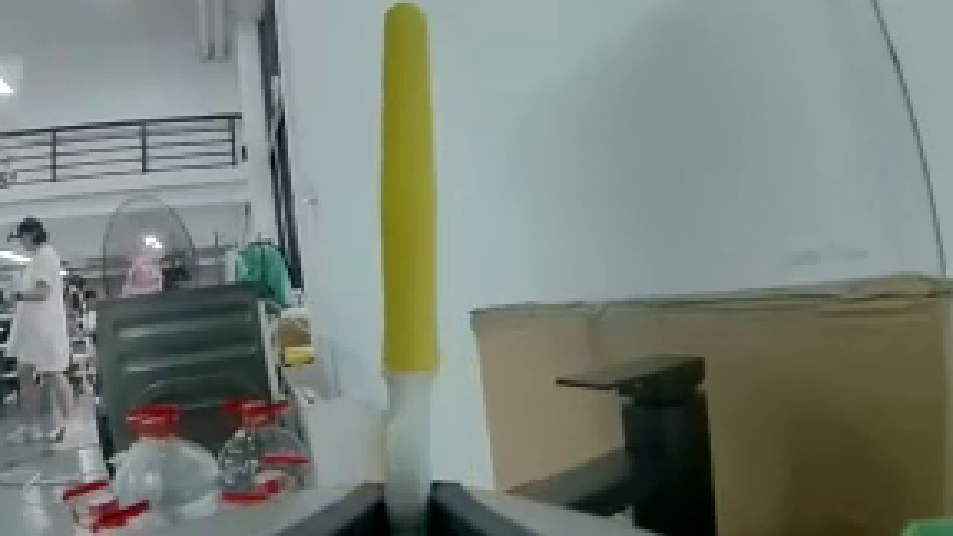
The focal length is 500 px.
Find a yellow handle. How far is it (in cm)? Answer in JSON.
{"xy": [408, 114], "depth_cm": 10.6}
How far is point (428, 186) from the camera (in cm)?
10.7
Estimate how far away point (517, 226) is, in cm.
64.3
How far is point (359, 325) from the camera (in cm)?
149.8
